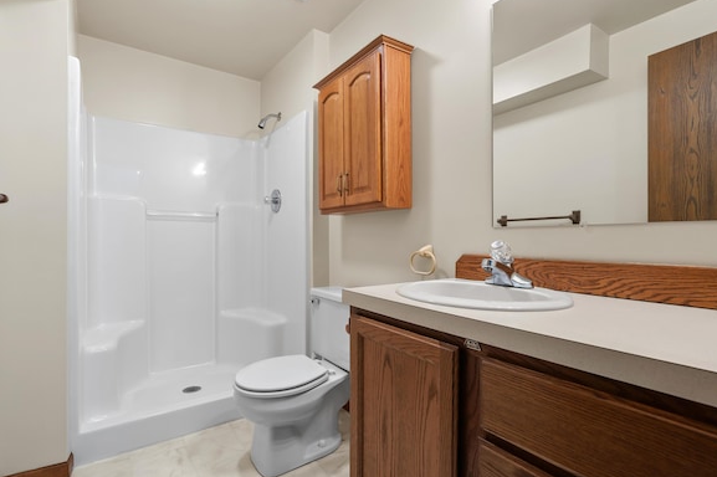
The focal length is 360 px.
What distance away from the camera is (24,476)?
1.53 meters

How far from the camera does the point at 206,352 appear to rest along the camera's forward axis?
279 cm

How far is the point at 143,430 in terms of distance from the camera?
184 centimetres

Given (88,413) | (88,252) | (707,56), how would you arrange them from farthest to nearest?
(88,252) > (88,413) > (707,56)

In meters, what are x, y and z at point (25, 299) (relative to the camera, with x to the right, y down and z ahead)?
(-1.43, 0.26, 1.54)

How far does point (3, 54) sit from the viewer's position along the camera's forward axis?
1.50m

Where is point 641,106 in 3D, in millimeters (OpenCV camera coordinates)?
(811, -379, 1039)

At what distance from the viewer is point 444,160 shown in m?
1.63

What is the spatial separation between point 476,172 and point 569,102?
401 millimetres

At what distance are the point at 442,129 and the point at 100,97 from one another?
2469 millimetres

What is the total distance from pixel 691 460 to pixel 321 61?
2.55 metres

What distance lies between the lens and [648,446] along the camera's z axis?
526mm

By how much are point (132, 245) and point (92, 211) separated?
32 centimetres

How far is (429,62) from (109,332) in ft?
8.05

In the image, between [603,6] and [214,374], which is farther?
[214,374]

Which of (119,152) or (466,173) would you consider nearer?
(466,173)

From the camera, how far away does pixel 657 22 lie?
3.34ft

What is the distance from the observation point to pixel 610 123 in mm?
1109

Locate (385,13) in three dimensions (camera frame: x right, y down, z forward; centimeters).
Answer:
(15, -123, 197)

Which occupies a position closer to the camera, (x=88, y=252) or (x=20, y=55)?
(x=20, y=55)

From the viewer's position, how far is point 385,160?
1.69 meters

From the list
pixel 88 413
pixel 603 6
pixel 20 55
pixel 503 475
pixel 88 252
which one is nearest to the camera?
pixel 503 475

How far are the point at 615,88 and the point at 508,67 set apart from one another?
0.41 meters
